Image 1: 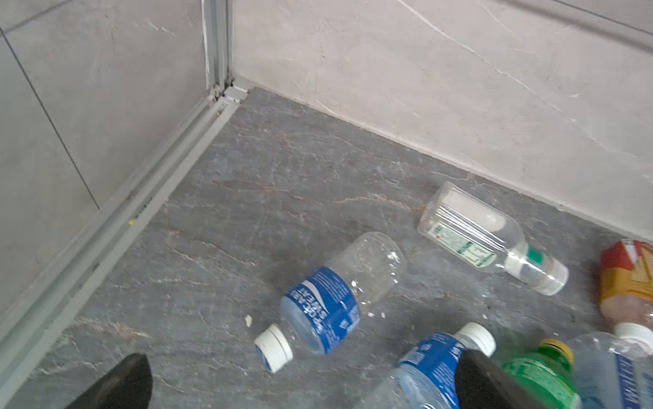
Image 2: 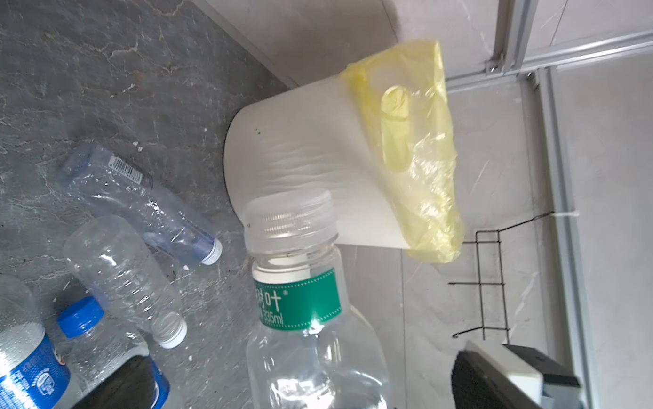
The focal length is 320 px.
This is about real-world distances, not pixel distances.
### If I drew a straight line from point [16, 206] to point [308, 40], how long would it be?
48 cm.

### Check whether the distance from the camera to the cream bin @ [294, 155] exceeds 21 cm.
Yes.

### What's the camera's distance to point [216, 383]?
43 cm.

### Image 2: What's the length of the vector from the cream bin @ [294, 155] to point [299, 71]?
33 cm.

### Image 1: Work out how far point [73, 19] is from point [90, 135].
11 cm.

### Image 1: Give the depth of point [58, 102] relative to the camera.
27 cm.

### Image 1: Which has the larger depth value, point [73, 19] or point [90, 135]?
Point [90, 135].

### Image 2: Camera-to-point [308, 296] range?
12 cm.

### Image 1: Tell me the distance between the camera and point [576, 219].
50 cm.

